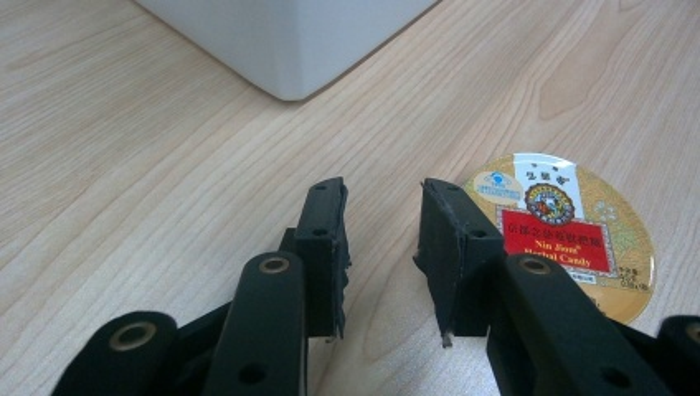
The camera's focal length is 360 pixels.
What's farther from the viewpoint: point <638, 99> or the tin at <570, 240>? point <638, 99>
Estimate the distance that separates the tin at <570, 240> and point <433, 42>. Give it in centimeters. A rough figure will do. approx. 14 cm
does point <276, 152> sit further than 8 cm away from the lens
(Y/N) Y
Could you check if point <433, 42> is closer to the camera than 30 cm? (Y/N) Y
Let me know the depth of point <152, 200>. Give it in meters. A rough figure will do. approx. 0.15 m
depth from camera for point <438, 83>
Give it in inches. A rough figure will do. approx. 8 in
